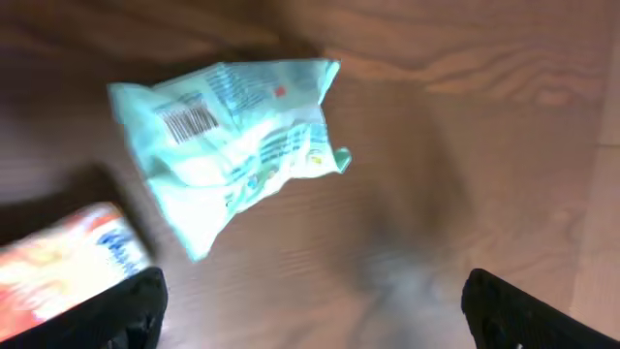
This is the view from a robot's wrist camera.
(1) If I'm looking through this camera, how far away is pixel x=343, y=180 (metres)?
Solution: 0.228 metres
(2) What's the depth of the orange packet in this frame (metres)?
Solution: 0.128 metres
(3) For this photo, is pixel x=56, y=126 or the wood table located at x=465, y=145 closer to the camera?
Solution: pixel x=56, y=126
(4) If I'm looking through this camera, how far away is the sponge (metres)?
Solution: not in frame
